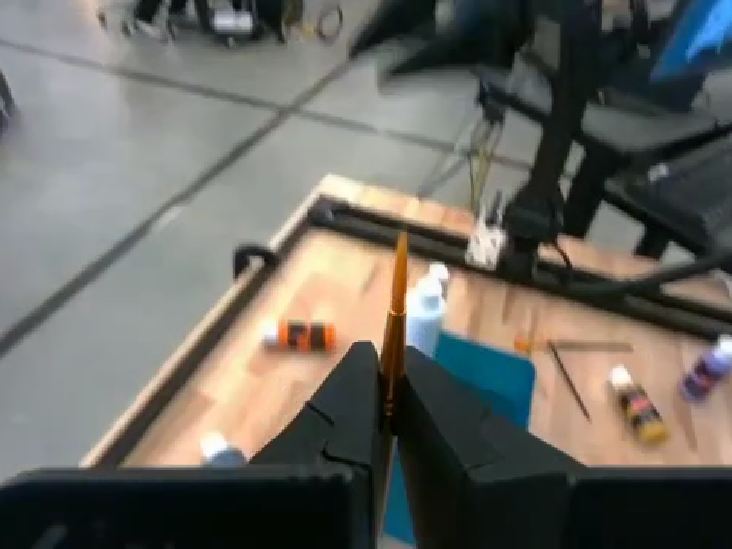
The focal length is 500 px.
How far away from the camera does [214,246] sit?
2.28m

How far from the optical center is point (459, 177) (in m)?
2.99

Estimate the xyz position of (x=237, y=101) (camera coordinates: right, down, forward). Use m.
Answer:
(-0.963, -1.288, 3.634)

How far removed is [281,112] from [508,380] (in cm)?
324.7

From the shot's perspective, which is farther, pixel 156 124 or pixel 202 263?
pixel 156 124

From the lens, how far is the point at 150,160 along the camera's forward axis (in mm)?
2842

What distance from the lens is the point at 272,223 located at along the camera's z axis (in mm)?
2468

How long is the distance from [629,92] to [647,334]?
535 mm

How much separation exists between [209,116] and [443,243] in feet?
9.65

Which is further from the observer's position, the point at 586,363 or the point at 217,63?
the point at 217,63

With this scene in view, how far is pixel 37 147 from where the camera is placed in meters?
2.85

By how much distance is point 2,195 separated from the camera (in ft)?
8.01

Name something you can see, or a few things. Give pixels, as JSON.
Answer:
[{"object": "thin orange-handled brush", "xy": [397, 307]}]

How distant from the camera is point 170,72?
4001 mm

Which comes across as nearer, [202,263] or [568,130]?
[568,130]

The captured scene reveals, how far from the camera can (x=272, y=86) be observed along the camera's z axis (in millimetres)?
3916

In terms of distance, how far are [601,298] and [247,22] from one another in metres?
4.32

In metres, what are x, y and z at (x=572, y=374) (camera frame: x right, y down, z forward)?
(0.293, 0.142, 0.716)
